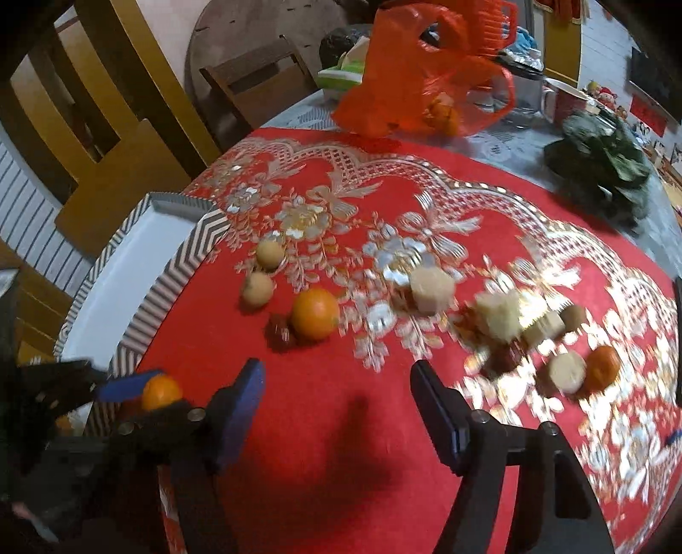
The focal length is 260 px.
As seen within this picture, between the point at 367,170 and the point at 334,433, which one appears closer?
the point at 334,433

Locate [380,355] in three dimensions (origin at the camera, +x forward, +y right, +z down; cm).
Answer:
(17.1, 3.0, 4.1)

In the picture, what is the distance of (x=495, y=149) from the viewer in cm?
26.0

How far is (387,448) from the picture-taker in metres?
0.141

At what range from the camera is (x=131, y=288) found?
0.903 ft

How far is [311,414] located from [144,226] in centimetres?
41.1

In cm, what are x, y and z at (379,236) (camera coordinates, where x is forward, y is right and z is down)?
(21.9, 3.7, -5.0)

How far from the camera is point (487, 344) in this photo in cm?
15.6

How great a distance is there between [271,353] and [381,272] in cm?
10.5

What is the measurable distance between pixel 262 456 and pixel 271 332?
95mm

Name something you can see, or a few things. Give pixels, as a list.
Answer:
- small orange [602, 368]
- orange plastic bag [409, 72]

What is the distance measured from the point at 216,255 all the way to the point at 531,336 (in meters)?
0.291

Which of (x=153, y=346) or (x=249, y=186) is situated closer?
(x=153, y=346)

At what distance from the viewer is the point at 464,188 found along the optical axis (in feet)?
0.742

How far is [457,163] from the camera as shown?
247 millimetres

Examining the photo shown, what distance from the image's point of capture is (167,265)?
0.216m

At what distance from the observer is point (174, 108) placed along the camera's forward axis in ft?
1.740

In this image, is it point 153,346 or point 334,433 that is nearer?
point 334,433
